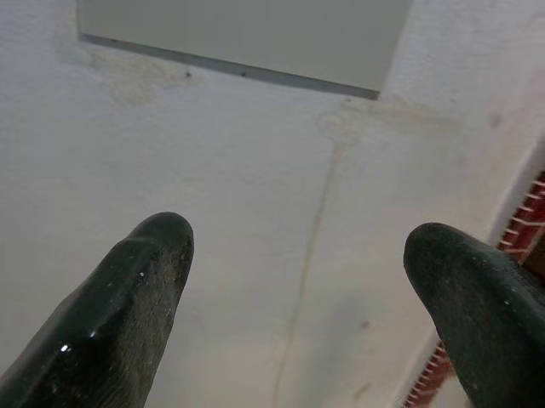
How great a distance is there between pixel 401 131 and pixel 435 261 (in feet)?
1.192

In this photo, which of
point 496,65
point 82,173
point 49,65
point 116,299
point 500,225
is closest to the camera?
point 116,299

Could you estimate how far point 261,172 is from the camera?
1.306ft

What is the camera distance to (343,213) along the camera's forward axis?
0.456 m

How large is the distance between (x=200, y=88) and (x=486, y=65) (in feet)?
1.086

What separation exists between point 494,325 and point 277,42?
0.321 metres

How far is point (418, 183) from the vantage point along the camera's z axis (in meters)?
0.462

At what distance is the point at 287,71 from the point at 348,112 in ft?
0.286

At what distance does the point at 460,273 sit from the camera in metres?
0.077

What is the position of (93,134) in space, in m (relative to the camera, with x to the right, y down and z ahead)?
(-0.175, -0.066, 0.333)

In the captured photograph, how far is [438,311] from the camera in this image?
87mm

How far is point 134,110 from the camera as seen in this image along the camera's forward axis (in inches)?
13.03

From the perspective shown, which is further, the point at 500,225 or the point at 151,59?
the point at 500,225

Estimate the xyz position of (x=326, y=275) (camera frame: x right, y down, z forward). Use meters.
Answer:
(0.074, 0.104, 0.499)

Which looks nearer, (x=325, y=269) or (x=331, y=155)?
(x=331, y=155)

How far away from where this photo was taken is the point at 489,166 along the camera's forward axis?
47.8cm

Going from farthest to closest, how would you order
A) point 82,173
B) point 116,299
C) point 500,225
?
point 500,225 > point 82,173 > point 116,299

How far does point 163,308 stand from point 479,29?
0.448 meters

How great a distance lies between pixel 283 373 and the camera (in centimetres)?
58.0

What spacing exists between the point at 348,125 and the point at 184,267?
0.337 metres

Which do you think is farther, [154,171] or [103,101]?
[154,171]

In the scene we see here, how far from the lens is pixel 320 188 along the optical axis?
0.428 m

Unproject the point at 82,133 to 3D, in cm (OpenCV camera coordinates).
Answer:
(-18.4, -6.7, 33.0)
